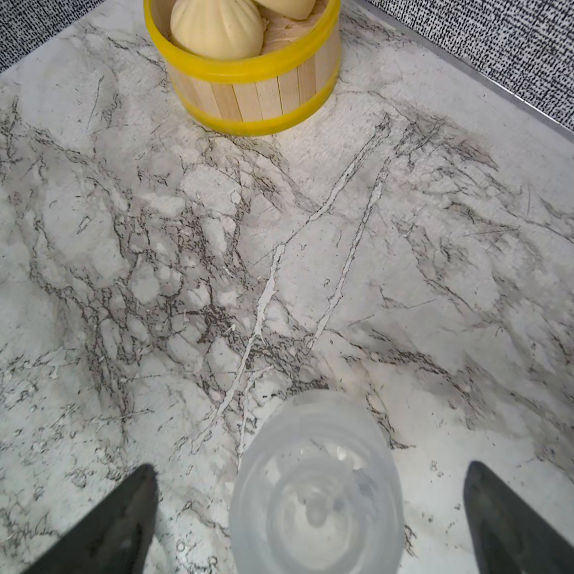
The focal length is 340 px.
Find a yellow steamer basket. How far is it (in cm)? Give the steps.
Pixel: (258, 95)
Edge pixels: (168, 67), (338, 67)
Apparent size = 338 - 168 = 170 px
Real size ≈ 14.4 cm
Depth = focal length · real size / apparent size = 340 · 14.4 / 170 = 28.8 cm
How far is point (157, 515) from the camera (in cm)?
22.1
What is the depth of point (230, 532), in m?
0.216
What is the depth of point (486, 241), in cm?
27.1
